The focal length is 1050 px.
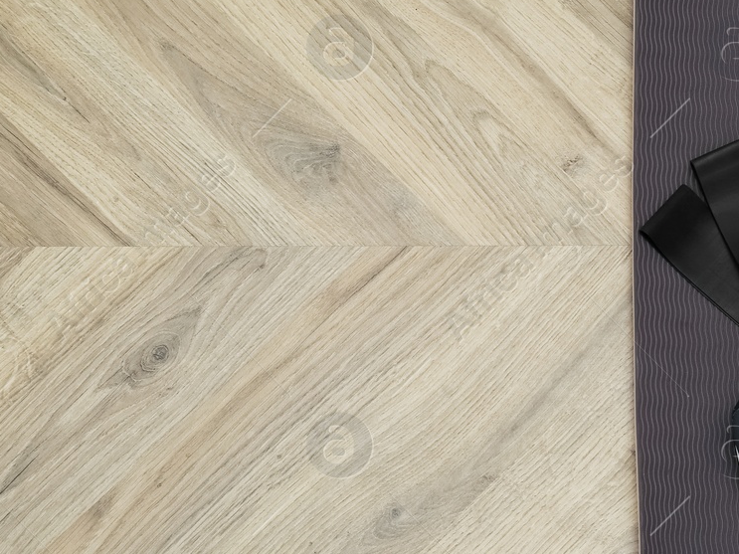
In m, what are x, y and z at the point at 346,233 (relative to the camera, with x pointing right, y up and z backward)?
(-0.02, 0.05, -1.12)

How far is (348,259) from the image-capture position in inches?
44.1

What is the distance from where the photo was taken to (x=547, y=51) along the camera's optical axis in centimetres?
110

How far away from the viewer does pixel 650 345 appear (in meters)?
1.03

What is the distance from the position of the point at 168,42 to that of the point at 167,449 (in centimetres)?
43

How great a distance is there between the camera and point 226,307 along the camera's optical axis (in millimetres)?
1136

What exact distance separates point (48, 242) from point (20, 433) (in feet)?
0.65

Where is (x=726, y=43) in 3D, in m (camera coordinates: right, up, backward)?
(0.37, 0.25, -1.05)

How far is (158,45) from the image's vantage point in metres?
1.18

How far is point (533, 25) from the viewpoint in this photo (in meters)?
1.11

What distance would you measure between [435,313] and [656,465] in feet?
0.89

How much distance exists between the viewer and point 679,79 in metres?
1.06

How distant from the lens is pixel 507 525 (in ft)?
3.45

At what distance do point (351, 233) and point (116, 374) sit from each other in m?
0.28

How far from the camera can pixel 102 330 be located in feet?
3.79

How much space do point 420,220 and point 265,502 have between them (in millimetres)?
327

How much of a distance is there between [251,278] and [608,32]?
459 mm

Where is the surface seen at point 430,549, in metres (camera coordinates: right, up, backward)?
(0.06, -0.27, -1.06)
